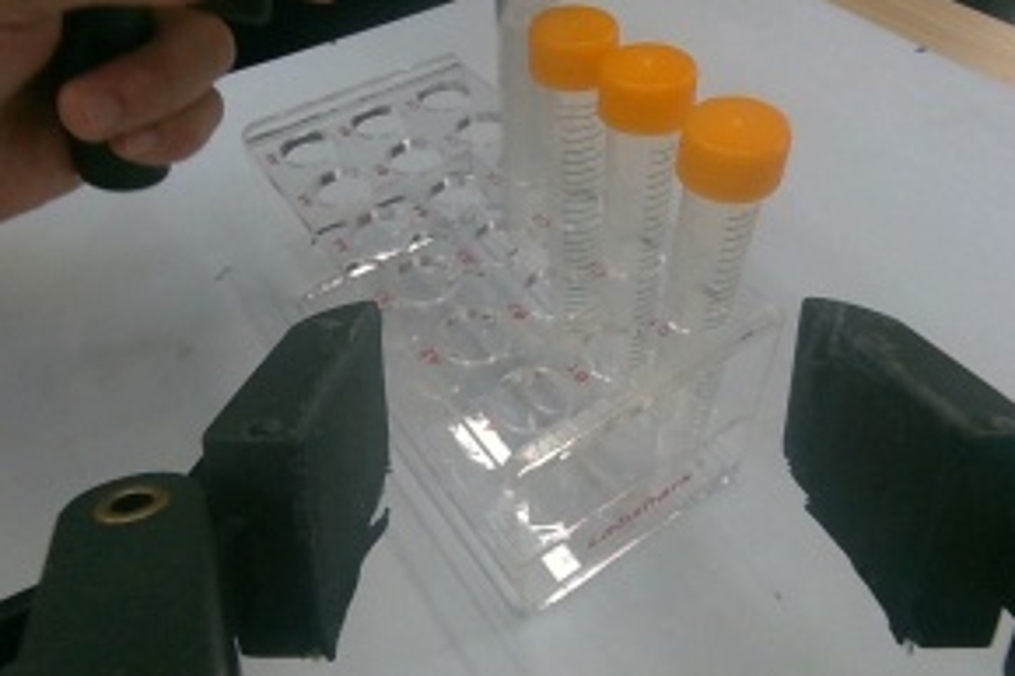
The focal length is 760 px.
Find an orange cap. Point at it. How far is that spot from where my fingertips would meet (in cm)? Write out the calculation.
Where the fingertips would meet: at (594, 408), depth ≈ 11.2 cm
Orange cap: at (740, 134), depth ≈ 14.3 cm
Ahead = object depth − fingertip depth = 14.3 − 11.2 = 3.1 cm
Right of the fingertips ≈ 3.0 cm
Down from the fingertips ≈ -5.0 cm
Distance = √(ahead² + right² + down²) = √(3.1² + 3.0² + (-5.0)²) = 6.6 cm
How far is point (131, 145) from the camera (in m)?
0.199
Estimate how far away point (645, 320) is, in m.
0.182
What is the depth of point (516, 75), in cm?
20.1
